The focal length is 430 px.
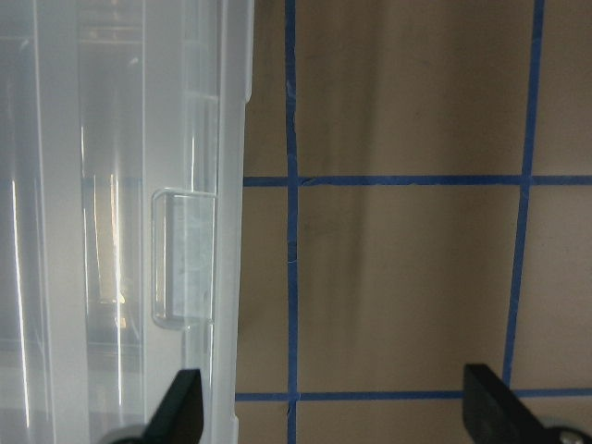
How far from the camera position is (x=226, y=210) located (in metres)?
0.286

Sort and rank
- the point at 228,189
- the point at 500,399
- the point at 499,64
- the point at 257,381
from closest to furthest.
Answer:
the point at 500,399 → the point at 228,189 → the point at 499,64 → the point at 257,381

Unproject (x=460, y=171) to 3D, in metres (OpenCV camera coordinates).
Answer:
(0.164, -0.051, 0.436)

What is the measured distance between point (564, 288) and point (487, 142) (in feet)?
0.594

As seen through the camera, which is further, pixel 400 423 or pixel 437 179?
pixel 400 423

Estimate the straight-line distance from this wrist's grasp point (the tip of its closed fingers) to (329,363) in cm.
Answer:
32.5

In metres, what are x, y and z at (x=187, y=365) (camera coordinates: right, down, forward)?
(-0.092, 0.120, 0.360)

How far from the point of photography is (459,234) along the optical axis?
448mm

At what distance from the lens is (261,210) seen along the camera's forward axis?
438 mm

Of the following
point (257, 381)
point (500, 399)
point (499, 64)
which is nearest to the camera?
point (500, 399)

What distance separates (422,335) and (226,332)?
25.5 cm

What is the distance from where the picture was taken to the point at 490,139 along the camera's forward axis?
0.431 metres

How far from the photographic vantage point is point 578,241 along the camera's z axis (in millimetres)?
452

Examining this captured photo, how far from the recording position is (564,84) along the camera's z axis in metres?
0.423

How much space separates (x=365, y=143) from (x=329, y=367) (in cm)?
24.3

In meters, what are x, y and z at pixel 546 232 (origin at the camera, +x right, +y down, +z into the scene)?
(0.260, 0.011, 0.449)

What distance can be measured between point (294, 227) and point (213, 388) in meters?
0.185

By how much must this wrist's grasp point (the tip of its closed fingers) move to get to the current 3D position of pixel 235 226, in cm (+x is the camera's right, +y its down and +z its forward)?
(-5.4, -5.5, 13.0)

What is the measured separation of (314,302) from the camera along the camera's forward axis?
1.499 ft

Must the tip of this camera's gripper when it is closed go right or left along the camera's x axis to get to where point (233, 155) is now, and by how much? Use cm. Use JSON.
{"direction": "left", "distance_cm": 5.4}

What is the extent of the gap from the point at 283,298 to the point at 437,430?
0.774 feet

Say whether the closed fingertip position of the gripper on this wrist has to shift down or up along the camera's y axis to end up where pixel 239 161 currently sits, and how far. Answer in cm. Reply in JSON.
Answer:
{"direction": "up", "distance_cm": 9.7}

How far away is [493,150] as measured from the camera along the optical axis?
433mm

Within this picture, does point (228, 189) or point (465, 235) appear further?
point (465, 235)

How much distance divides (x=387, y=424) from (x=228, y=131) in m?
0.381

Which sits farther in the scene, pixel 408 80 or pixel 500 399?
pixel 408 80

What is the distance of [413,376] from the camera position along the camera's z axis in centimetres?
47.6
